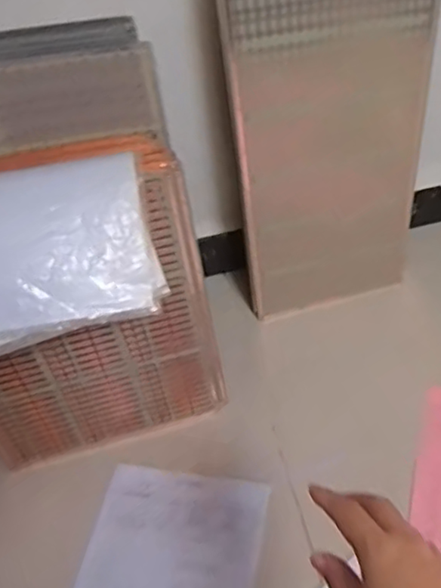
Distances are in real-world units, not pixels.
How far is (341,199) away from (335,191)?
0.018 m

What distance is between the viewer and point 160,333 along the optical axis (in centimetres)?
72.5

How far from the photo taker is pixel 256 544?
0.733 metres

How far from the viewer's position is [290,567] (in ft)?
2.350

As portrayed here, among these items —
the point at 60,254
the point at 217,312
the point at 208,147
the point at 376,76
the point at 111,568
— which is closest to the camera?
the point at 60,254

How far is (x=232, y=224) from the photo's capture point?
887mm

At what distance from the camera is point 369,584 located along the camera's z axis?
1.126 ft

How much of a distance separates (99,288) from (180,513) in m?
0.358

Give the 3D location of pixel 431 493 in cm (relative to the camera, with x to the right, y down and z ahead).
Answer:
(27.2, 25.4, 74.5)

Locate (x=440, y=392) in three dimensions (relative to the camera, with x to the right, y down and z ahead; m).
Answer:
(0.319, 0.142, 0.829)

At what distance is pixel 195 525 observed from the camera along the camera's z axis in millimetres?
751

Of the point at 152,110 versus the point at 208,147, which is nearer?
the point at 152,110

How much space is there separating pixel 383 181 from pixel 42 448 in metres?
0.560

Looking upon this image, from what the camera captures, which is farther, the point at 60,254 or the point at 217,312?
the point at 217,312

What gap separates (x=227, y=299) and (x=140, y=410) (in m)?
0.226

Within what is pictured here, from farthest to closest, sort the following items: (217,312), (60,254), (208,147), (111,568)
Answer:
(217,312) → (208,147) → (111,568) → (60,254)

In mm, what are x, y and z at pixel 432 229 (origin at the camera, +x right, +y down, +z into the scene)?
(367, -112, 978)

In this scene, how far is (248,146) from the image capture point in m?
0.702

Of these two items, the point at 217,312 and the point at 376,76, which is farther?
the point at 217,312

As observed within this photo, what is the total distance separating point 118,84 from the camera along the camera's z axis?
55.2cm

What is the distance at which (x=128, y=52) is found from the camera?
53.7 cm

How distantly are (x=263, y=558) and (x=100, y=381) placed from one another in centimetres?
28.5

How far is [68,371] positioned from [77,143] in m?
0.273
